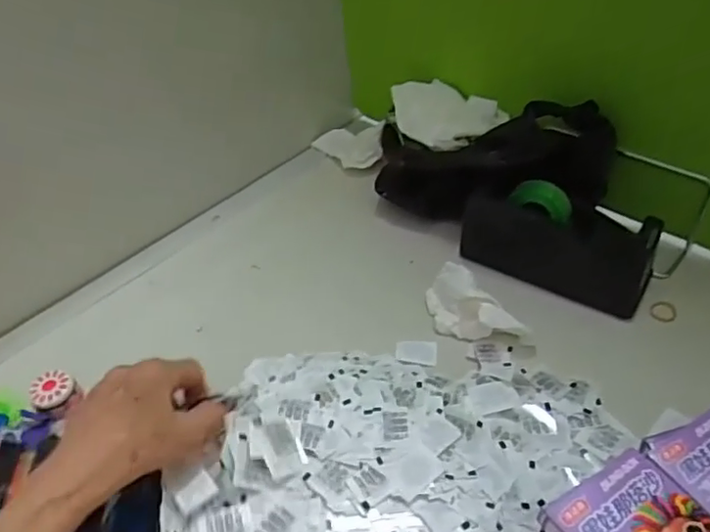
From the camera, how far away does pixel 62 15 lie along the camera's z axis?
0.55m

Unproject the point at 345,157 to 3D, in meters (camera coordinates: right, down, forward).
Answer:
(-0.011, -0.117, 0.648)

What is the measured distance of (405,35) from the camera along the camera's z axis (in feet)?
2.42

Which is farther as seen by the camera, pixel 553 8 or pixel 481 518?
pixel 553 8

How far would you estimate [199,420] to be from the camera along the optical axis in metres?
0.36

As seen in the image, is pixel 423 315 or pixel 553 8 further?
pixel 553 8

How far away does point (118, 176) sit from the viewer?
22.98 inches

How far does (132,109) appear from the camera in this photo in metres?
0.59

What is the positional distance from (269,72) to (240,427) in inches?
15.91

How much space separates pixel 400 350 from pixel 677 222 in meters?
0.26

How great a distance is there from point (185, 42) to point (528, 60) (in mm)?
386

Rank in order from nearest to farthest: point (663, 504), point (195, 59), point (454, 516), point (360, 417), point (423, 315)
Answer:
point (663, 504), point (454, 516), point (360, 417), point (423, 315), point (195, 59)

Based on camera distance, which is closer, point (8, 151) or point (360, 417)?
point (360, 417)

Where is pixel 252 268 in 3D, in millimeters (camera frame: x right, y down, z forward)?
(-96, 2, 553)

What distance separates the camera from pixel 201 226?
599mm

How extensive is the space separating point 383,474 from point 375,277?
211mm

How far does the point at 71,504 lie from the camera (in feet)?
0.95

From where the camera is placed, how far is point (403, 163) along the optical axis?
1.789 feet

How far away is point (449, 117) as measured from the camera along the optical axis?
551 millimetres

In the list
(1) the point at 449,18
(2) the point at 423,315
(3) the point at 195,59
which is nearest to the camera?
(2) the point at 423,315

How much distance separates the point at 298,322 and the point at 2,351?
0.25 meters

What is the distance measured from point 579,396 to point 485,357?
0.233 ft

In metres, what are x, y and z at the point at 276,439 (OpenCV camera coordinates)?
(-0.051, 0.113, 0.387)
